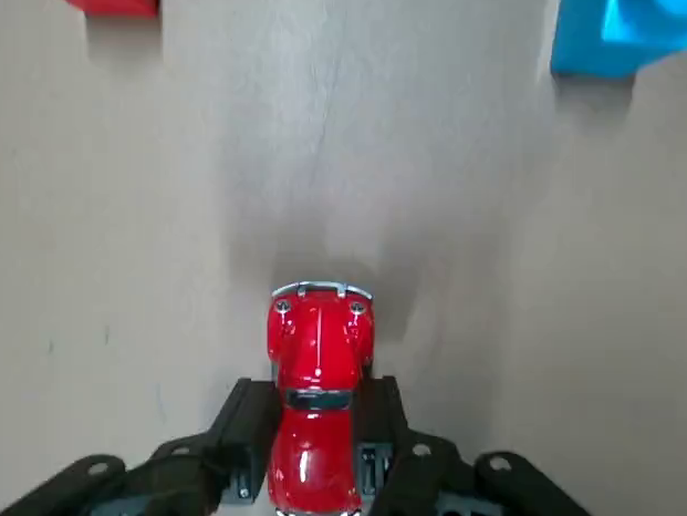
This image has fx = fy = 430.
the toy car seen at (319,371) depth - 14 cm
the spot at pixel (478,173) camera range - 19 cm
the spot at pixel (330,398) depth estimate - 14 cm
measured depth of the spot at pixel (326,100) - 18 cm
